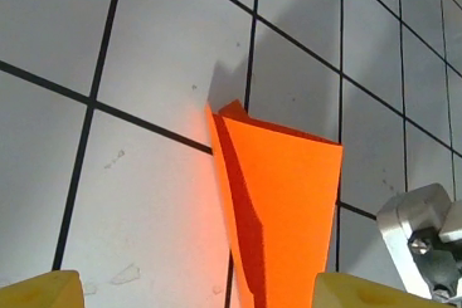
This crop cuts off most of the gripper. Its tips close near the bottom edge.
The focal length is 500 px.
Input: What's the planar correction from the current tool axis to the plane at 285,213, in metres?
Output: Right 0.051 metres / down 0.099 metres.
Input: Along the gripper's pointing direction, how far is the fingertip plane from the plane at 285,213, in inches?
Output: 6.1 inches.
